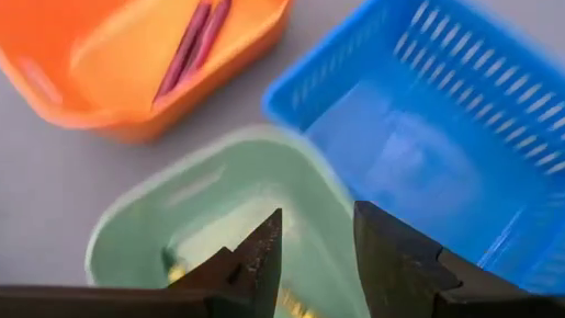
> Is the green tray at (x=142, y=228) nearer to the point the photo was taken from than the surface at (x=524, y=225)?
Yes.
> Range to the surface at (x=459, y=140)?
Its depth is about 21.5 cm.
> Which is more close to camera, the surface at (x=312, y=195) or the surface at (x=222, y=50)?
The surface at (x=312, y=195) is closer to the camera.
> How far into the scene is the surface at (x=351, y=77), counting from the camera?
The surface at (x=351, y=77) sits about 21.6 cm away.
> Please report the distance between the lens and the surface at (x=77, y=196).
20.6 cm.
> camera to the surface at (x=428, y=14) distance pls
Its depth is about 19.1 cm.
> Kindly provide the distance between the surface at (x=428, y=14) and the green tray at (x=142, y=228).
About 18.3 cm apart.
